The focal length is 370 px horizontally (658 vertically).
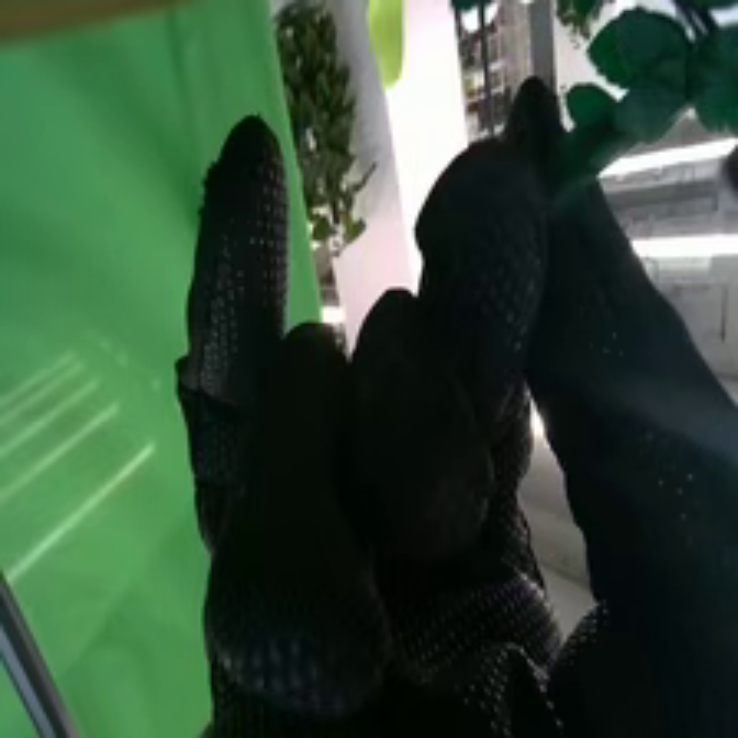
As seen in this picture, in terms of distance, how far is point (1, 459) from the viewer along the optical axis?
0.76 m

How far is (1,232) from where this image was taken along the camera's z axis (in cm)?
74.0

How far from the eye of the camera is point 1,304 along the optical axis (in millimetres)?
745

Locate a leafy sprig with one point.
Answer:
(640, 51)

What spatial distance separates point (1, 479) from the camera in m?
0.76
